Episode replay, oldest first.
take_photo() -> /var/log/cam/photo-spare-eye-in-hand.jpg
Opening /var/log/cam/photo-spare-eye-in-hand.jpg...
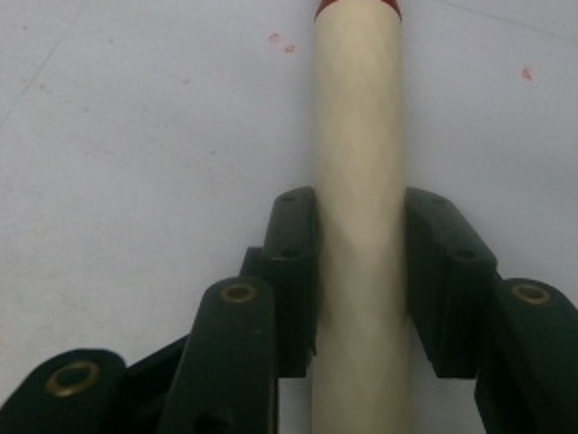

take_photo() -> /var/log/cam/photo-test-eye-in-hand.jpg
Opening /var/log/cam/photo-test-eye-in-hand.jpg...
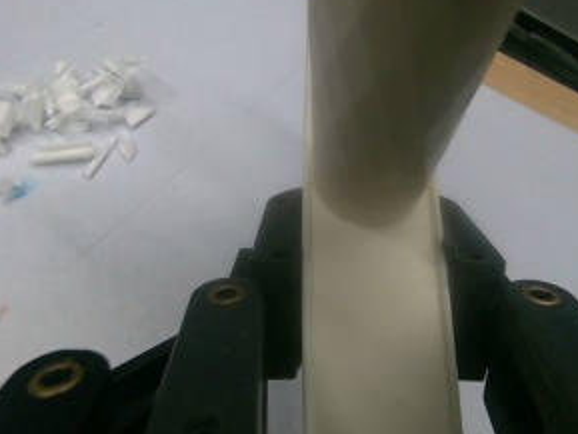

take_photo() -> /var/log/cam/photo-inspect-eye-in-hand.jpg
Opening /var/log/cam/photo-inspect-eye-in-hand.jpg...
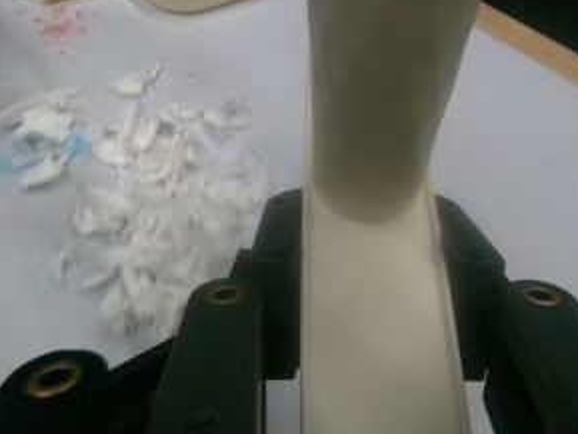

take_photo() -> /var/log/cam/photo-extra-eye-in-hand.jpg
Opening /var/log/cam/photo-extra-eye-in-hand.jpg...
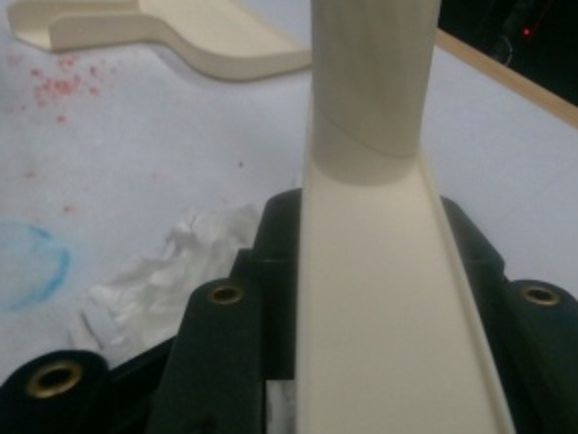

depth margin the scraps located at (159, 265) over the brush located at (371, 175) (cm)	8.4
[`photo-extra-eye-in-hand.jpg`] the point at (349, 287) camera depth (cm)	7.7
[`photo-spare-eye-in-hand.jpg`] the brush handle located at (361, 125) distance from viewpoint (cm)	9.0
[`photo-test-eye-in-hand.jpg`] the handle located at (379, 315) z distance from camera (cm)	7.8
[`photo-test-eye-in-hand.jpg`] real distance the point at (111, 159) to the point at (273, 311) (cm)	18.4
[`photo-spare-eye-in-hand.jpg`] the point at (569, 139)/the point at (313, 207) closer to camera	point at (313, 207)
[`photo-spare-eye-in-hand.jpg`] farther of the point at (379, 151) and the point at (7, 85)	point at (7, 85)
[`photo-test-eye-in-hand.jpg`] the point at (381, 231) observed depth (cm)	8.8
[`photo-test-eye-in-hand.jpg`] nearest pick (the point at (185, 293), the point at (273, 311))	point at (273, 311)
